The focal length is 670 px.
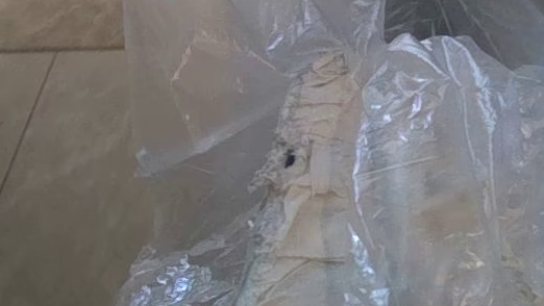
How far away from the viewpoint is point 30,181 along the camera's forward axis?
100.4cm

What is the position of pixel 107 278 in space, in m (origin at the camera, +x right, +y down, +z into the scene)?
(-0.210, 0.160, 0.888)

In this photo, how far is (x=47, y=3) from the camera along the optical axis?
4.191 ft

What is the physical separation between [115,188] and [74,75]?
10.50 inches

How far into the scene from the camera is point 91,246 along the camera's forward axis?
0.923 m

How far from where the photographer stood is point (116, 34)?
119.8 centimetres

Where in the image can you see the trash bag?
[469, 184]

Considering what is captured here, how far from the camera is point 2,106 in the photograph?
111.1 cm

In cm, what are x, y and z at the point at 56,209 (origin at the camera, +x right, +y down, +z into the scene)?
(-30.1, 7.8, 96.8)

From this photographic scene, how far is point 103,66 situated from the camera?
1.152 meters

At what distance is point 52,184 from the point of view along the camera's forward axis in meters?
0.997

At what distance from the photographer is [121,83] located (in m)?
1.118
